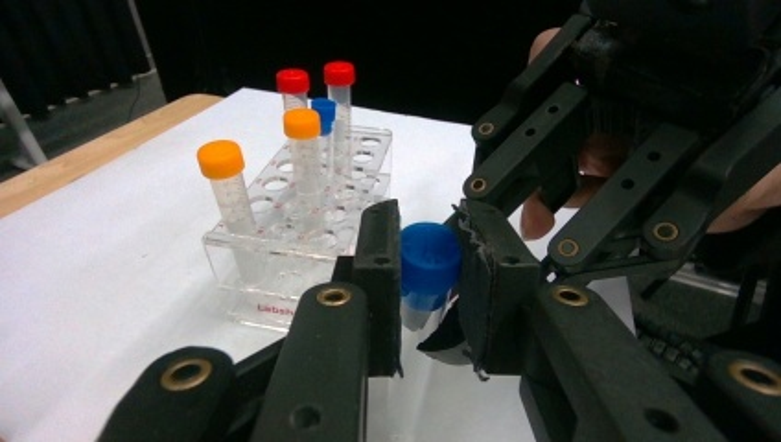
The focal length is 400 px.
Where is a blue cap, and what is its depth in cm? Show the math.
Location: (430, 242)
Edges: (431, 223), (431, 310)
Apparent size = 310 - 223 = 87 px
Actual size: about 2.1 cm
Distance = focal length * actual size / apparent size = 400 * 2.1 / 87 = 9.7 cm
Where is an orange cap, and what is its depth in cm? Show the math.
Location: (220, 159)
Edges: (198, 159), (242, 159)
Apparent size = 242 - 198 = 44 px
Actual size: about 2.0 cm
Distance = focal length * actual size / apparent size = 400 * 2.0 / 44 = 18.2 cm
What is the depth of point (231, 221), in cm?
22.0
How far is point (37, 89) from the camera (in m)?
1.792
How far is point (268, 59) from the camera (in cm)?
117.0
